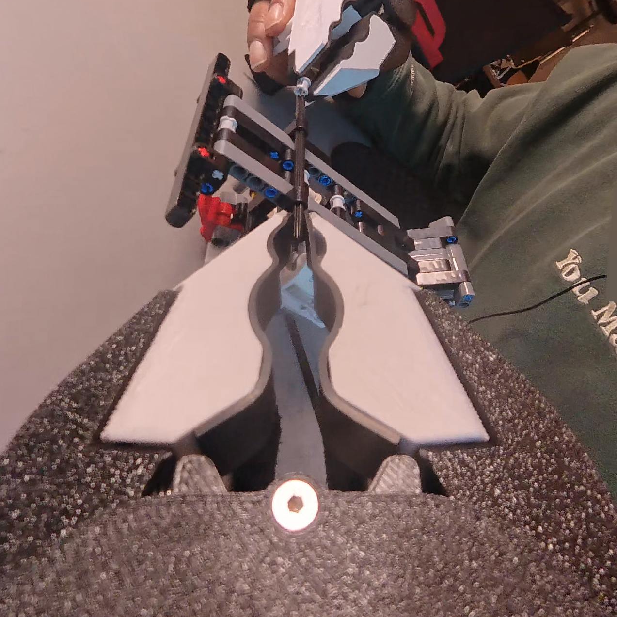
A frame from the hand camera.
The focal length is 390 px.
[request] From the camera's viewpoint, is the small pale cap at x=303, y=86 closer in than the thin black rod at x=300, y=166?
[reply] No
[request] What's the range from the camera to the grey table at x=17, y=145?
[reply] Roughly 15.0 cm
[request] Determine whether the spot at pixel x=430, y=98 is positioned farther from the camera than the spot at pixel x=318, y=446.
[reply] Yes
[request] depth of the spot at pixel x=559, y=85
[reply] Roughly 31.8 cm
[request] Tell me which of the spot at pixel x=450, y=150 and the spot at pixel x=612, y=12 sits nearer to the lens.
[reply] The spot at pixel x=450, y=150
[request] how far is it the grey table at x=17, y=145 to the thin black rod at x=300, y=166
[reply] Roughly 11.5 cm
